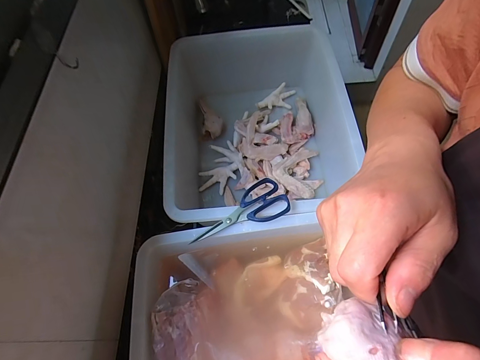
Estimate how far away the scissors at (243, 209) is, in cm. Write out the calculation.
Edges: (190, 242), (291, 205)
Real span across the view ≈ 18.9 cm
Apparent span = √((291 - 190)² + (242 - 205)²) = 108 px
Focal length ≈ 280 px
Distance = focal length × real span / apparent span = 280 × 18.9 / 108 = 49.0 cm
